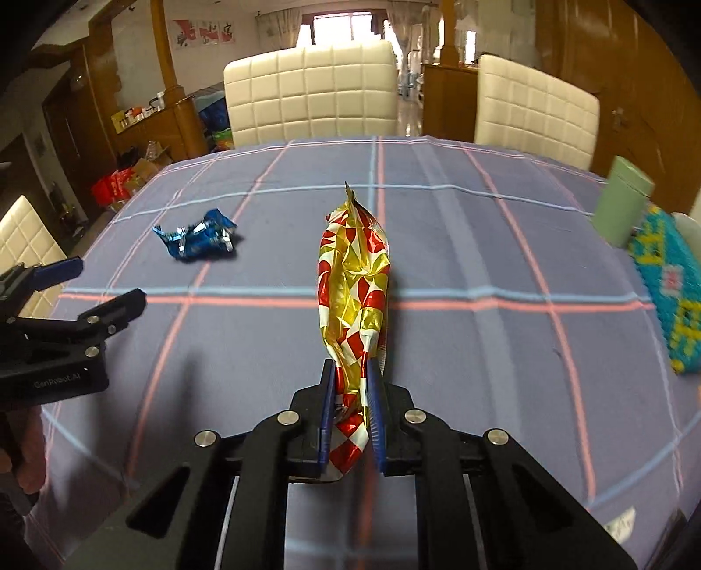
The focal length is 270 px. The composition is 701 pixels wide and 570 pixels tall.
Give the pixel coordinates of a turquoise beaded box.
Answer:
(670,280)

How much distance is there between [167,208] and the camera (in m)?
0.325

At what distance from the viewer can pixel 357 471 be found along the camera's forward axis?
0.125m

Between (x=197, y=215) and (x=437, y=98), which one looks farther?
(x=437, y=98)

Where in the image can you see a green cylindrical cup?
(621,202)

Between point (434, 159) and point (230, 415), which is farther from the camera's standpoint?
point (434, 159)

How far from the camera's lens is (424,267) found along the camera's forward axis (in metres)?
0.214

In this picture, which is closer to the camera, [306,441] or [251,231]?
[306,441]

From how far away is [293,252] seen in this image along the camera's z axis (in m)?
0.234

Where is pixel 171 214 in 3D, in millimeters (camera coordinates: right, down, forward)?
(-255, -119, 310)

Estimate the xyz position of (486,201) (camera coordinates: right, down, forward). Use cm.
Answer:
(16.1, -11.4, 27.6)

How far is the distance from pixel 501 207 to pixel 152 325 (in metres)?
0.387

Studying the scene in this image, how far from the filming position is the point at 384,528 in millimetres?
103

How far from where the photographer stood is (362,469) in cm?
12.6

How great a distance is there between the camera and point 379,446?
0.221 feet

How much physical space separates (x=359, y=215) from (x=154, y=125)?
253.0cm

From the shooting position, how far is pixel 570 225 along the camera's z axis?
0.248 metres

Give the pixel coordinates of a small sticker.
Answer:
(618, 521)

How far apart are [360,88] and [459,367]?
57.5cm

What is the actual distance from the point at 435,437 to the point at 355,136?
49.0 cm
